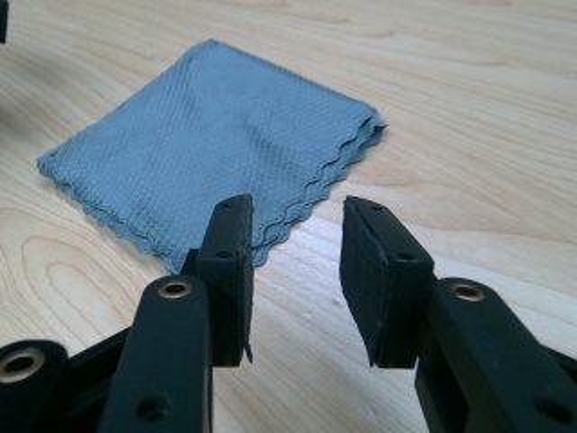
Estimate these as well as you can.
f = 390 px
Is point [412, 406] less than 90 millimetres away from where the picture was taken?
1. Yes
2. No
2
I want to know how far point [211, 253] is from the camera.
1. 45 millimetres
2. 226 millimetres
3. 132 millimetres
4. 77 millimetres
4
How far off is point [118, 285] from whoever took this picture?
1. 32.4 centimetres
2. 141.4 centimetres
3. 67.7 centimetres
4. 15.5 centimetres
4
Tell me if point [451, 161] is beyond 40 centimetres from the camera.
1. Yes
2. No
2
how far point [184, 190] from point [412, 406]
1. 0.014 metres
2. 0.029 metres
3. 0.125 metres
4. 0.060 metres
3
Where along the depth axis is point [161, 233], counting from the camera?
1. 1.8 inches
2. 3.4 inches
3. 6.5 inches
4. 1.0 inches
3
